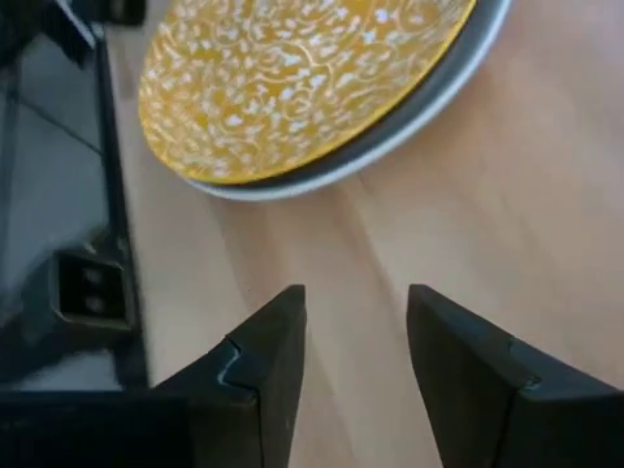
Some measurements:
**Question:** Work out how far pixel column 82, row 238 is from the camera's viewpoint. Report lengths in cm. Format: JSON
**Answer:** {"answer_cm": 31.8}

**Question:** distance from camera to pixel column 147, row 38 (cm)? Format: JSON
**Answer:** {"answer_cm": 37.8}

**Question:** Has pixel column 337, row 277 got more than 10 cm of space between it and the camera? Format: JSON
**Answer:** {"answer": true}

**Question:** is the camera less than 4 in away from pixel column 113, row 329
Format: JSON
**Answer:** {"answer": false}

